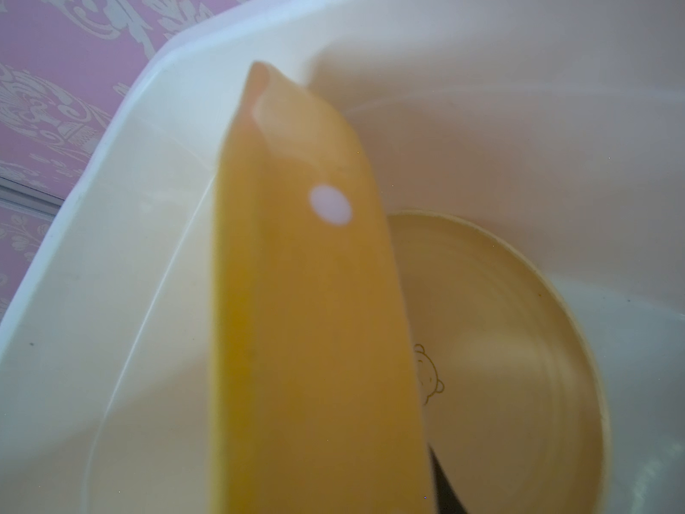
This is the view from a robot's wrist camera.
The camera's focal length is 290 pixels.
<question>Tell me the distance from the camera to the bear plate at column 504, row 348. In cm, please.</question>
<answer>15 centimetres</answer>
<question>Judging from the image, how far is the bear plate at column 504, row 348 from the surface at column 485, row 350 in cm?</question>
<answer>1 centimetre</answer>
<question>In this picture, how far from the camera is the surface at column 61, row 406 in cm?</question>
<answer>15 centimetres</answer>
